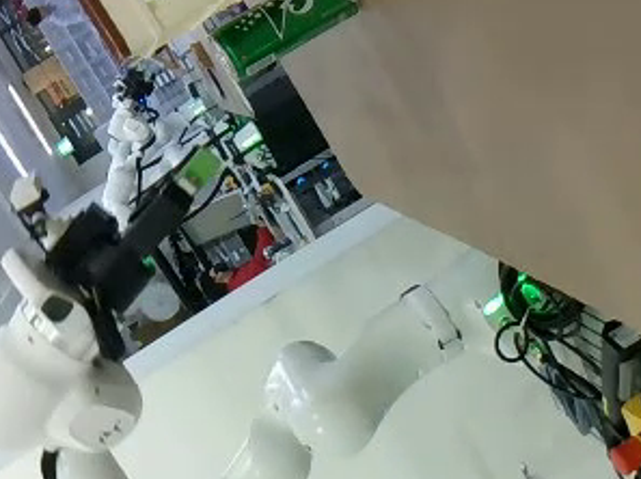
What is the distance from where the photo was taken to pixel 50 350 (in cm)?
64.9

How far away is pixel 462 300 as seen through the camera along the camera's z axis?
3.452ft

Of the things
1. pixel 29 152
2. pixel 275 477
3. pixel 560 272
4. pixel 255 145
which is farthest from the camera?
pixel 29 152

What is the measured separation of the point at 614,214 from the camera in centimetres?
48.1

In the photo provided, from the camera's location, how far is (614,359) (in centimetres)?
82.7

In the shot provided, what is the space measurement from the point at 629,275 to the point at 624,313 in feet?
0.164

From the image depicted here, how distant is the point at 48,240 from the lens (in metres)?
0.669

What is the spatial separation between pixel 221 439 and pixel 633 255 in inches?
65.08

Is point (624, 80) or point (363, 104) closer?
point (624, 80)

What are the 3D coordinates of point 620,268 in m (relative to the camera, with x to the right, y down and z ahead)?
(0.207, 0.017, 0.511)

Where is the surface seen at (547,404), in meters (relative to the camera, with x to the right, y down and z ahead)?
(0.682, 0.484, 2.223)

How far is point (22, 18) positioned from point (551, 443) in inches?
264.28

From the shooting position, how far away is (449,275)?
108.1 centimetres

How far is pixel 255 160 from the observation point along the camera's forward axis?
9.793 ft

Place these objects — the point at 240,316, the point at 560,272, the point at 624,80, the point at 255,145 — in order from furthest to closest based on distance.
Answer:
the point at 255,145, the point at 240,316, the point at 560,272, the point at 624,80

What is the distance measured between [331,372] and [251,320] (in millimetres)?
944

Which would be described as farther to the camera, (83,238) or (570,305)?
(570,305)

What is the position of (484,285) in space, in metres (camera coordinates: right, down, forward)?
(0.224, 0.061, 1.043)

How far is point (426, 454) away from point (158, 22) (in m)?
1.728

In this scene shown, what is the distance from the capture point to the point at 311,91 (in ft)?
3.599

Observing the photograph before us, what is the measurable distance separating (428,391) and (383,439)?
0.612 ft

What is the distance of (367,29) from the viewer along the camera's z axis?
0.723 m

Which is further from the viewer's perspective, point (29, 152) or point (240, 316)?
point (29, 152)
